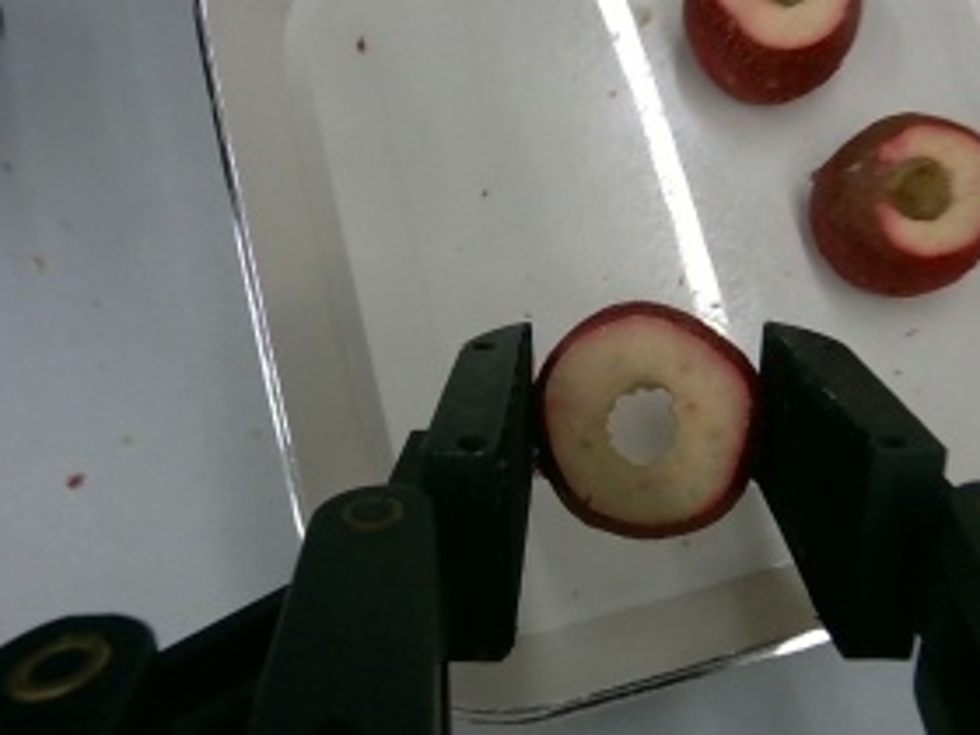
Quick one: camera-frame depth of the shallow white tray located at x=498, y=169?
The depth is 14.0cm.
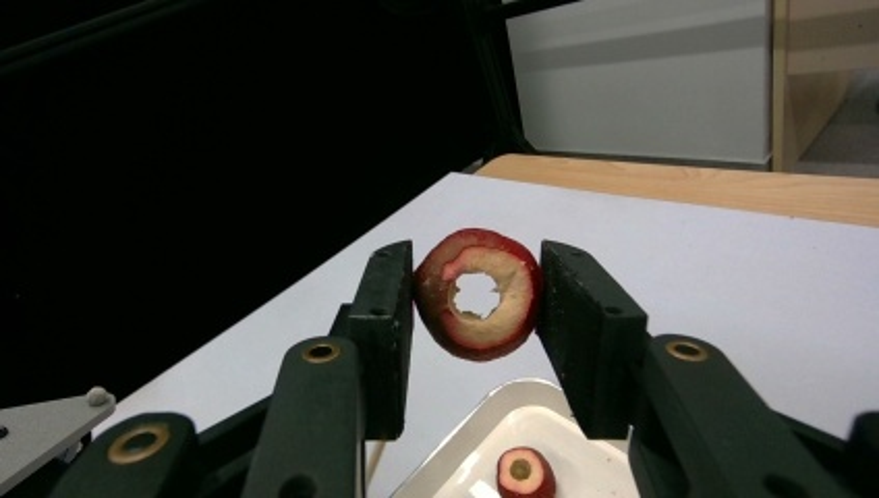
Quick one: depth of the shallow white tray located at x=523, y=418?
The depth is 27.6cm.
